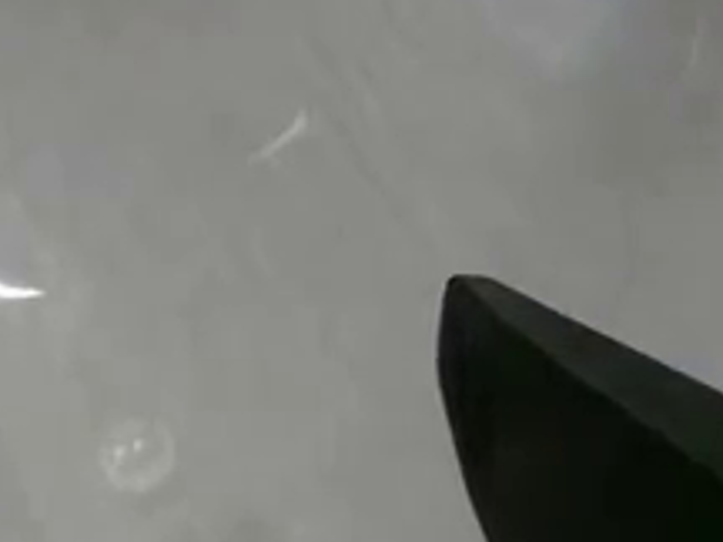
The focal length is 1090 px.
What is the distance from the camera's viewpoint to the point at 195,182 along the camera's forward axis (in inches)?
8.48

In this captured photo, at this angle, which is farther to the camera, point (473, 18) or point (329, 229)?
point (473, 18)

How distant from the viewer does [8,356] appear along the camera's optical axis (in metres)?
0.199

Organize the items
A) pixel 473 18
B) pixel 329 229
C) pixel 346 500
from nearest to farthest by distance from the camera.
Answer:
pixel 346 500 → pixel 329 229 → pixel 473 18

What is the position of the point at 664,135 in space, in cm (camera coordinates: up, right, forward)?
(2.5, 5.4, 21.2)

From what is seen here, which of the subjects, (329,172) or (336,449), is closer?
(336,449)

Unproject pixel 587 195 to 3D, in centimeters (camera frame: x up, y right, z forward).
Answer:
(1.4, 3.9, 20.7)

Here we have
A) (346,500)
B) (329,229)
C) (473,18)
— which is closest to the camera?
(346,500)

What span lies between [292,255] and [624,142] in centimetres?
6.4

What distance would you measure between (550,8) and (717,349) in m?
0.077

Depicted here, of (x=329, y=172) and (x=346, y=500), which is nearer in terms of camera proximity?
(x=346, y=500)

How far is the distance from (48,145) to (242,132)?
0.138 feet

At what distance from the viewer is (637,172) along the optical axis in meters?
0.208

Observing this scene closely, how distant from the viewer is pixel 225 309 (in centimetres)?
20.1

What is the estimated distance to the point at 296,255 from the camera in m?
0.205

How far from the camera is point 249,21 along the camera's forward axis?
0.769ft

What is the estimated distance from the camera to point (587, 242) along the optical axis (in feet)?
0.663

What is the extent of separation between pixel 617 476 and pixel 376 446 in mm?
107

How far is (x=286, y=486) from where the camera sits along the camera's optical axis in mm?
185

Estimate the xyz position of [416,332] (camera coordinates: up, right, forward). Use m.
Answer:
(-0.010, 0.009, 0.196)

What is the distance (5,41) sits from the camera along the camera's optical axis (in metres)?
0.239

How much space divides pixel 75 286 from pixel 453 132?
0.259 feet
